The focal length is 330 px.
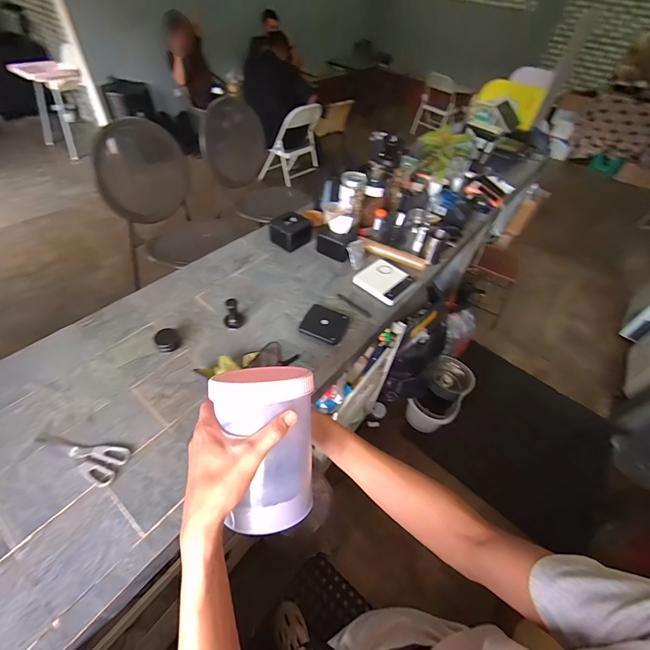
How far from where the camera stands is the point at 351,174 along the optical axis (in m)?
1.265

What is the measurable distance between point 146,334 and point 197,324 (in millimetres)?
139

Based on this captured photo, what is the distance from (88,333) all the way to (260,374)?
2.474ft

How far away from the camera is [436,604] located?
128.2cm

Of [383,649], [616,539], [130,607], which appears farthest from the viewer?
[616,539]

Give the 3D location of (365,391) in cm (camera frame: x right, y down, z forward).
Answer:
(18.8, 30.6, 150.5)

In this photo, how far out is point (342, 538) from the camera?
1429 millimetres

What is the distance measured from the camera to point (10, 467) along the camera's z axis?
26.05 inches

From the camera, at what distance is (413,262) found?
4.007ft

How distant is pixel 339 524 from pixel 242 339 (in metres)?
1.024

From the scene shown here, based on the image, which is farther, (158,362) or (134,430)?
(158,362)

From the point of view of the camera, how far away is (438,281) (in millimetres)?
2238

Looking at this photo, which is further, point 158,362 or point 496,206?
point 496,206

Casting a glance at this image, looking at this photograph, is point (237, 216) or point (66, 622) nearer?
point (66, 622)

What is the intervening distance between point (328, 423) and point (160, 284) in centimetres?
83.4

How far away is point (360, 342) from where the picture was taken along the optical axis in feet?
3.115

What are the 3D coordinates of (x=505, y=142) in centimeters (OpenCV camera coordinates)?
(114.5, -115.2, 206.5)

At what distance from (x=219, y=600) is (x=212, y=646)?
3.3 cm

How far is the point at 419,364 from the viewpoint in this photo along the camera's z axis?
1.699 metres

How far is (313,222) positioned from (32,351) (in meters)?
1.042

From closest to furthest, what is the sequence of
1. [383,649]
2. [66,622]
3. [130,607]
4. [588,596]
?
1. [588,596]
2. [383,649]
3. [66,622]
4. [130,607]

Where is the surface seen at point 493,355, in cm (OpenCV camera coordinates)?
(124.1, 22.8, 240.5)

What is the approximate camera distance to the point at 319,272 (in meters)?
1.168
